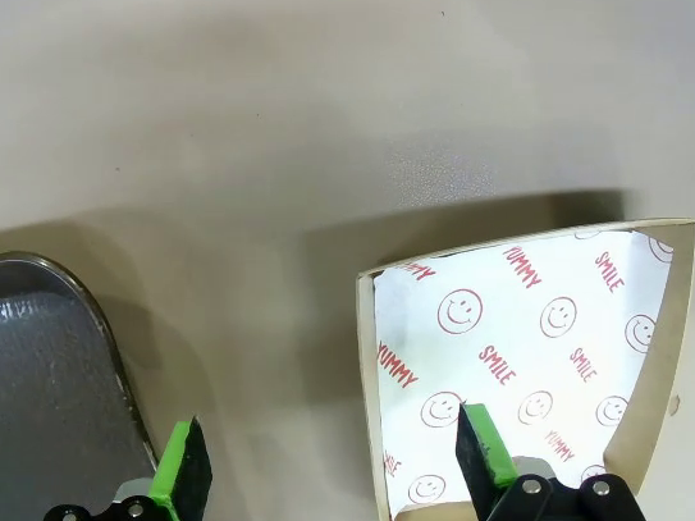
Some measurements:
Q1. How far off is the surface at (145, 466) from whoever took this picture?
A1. about 16.5 cm

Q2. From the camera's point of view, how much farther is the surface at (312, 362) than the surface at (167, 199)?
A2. about 2.3 cm

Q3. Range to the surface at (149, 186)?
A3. about 14.2 cm

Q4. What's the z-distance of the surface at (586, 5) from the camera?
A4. about 14.1 cm

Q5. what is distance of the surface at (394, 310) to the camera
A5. about 16.1 cm

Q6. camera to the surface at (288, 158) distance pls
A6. about 14.5 cm

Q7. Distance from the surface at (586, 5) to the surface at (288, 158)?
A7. about 12.7 cm

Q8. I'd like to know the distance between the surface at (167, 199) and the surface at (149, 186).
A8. about 0.8 cm

